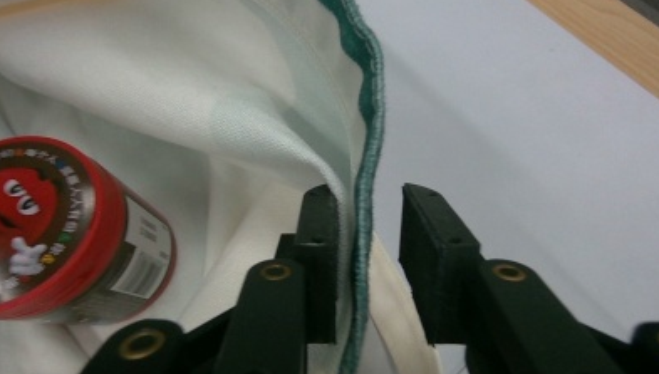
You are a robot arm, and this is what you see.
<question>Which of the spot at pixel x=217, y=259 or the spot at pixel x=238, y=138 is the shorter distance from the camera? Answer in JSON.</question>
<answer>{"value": "spot at pixel x=238, y=138"}</answer>
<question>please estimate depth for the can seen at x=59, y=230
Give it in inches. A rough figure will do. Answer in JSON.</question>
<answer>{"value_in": 5}</answer>
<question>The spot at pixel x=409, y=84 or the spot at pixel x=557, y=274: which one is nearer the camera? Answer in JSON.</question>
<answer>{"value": "spot at pixel x=557, y=274"}</answer>
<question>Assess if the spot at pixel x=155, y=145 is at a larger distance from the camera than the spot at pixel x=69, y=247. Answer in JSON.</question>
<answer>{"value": true}</answer>
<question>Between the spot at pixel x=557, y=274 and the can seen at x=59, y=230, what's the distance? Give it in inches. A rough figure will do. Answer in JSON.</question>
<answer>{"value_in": 9}</answer>
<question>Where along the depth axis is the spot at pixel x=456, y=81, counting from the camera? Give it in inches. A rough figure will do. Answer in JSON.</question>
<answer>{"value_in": 10}</answer>
